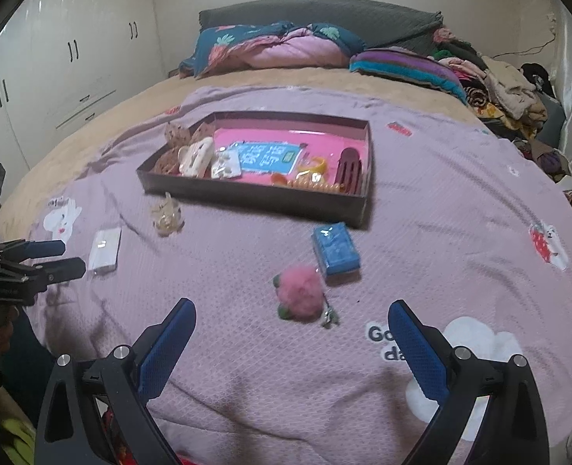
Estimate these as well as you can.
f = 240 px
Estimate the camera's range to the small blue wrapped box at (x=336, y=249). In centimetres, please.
About 19 centimetres
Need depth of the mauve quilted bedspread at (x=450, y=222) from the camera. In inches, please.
About 9 inches
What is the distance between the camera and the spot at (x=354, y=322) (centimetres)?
About 17 centimetres
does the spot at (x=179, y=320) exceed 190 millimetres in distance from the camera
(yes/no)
No
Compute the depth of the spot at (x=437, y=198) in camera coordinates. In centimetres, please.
About 26 centimetres
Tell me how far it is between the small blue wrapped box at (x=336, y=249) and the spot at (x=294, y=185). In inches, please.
About 4 inches
